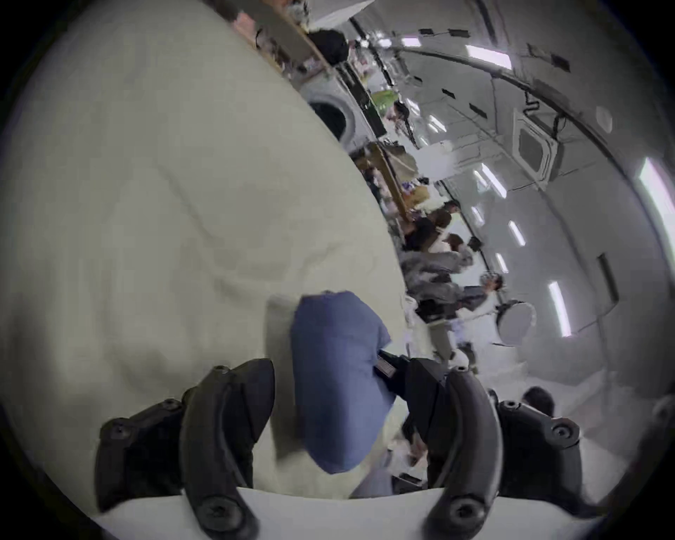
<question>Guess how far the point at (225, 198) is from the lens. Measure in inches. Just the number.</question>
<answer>5.3</answer>
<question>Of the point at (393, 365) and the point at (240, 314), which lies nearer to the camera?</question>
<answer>point at (240, 314)</answer>
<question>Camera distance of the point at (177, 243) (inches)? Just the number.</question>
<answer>3.6</answer>
